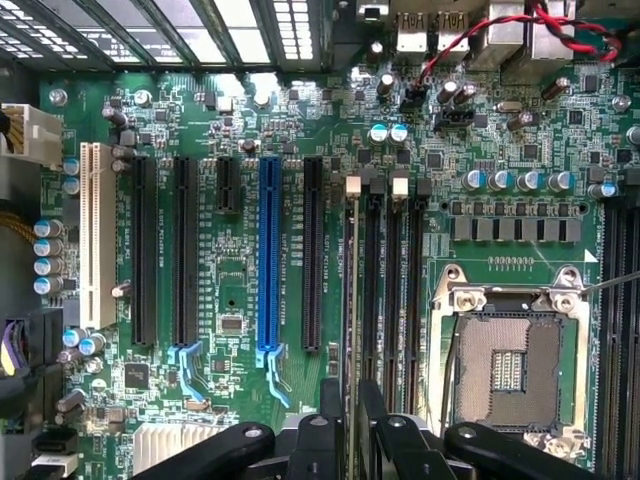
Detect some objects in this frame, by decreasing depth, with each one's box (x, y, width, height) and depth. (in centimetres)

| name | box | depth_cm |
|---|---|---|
| silver metal heatsink | [133, 423, 93, 52] | 18.7 |
| green computer motherboard | [41, 63, 599, 416] | 18.2 |
| white power connector | [0, 103, 63, 64] | 17.4 |

